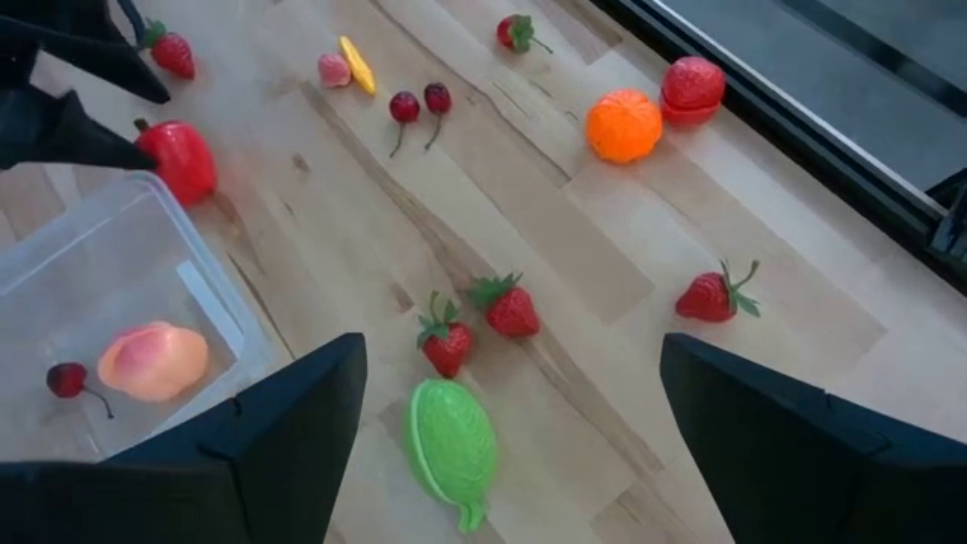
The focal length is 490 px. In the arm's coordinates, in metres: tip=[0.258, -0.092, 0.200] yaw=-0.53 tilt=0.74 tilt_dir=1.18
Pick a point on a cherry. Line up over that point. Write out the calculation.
Cherry: at (68, 372)
Going straight down, the gripper lands at: (540, 422)
Gap right in the image: about -0.317 m
Gap up in the image: about 0.032 m
Image right, in the arm's axes = (cos(yaw), sin(yaw)) = (cos(-0.53), sin(-0.53)) = (0.863, -0.506)
Image up, in the arm's axes = (-sin(yaw), cos(yaw)) = (0.506, 0.863)
Move = gap right * image right + gap up * image up = -0.317 * (0.863, -0.506) + 0.032 * (0.506, 0.863) = (-0.257, 0.188) m
Target = tip + move = (0.258, -0.092) + (-0.257, 0.188) = (0.001, 0.096) m
Length of the move = sqrt((-0.257)^2 + 0.188^2) = 0.318 m
Already lined up (within 0.02 m)? 0.318 >= 0.02, so no
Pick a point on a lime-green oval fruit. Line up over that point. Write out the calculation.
Lime-green oval fruit: at (451, 438)
Going straight down, the gripper lands at: (540, 422)
Gap right in the image: about -0.048 m
Gap up in the image: about -0.011 m
Image right, in the arm's axes = (cos(yaw), sin(yaw)) = (cos(-0.53), sin(-0.53)) = (0.863, -0.506)
Image up, in the arm's axes = (-sin(yaw), cos(yaw)) = (0.506, 0.863)
Move = gap right * image right + gap up * image up = -0.048 * (0.863, -0.506) + (-0.011) * (0.506, 0.863) = (-0.047, 0.015) m
Target = tip + move = (0.258, -0.092) + (-0.047, 0.015) = (0.211, -0.077) m
Length of the move = sqrt((-0.047)^2 + 0.015^2) = 0.049 m
Already lined up (within 0.02 m)? 0.049 >= 0.02, so no
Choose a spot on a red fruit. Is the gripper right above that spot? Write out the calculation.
Red fruit: at (710, 302)
Going straight down, the gripper lands at: (540, 422)
Gap right in the image: about 0.106 m
Gap up in the image: about 0.067 m
Image right, in the arm's axes = (cos(yaw), sin(yaw)) = (cos(-0.53), sin(-0.53)) = (0.863, -0.506)
Image up, in the arm's axes = (-sin(yaw), cos(yaw)) = (0.506, 0.863)
Move = gap right * image right + gap up * image up = 0.106 * (0.863, -0.506) + 0.067 * (0.506, 0.863) = (0.125, 0.004) m
Target = tip + move = (0.258, -0.092) + (0.125, 0.004) = (0.383, -0.088) m
Length of the move = sqrt(0.125^2 + 0.004^2) = 0.125 m
Lined up (within 0.02 m)? 0.125 >= 0.02, so no
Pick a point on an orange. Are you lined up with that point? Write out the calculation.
Orange: at (623, 129)
Going straight down, the gripper lands at: (540, 422)
Gap right in the image: about 0.064 m
Gap up in the image: about 0.188 m
Image right, in the arm's axes = (cos(yaw), sin(yaw)) = (cos(-0.53), sin(-0.53)) = (0.863, -0.506)
Image up, in the arm's axes = (-sin(yaw), cos(yaw)) = (0.506, 0.863)
Move = gap right * image right + gap up * image up = 0.064 * (0.863, -0.506) + 0.188 * (0.506, 0.863) = (0.150, 0.130) m
Target = tip + move = (0.258, -0.092) + (0.150, 0.130) = (0.408, 0.038) m
Length of the move = sqrt(0.150^2 + 0.130^2) = 0.198 m
Lined up (within 0.02 m)? 0.198 >= 0.02, so no
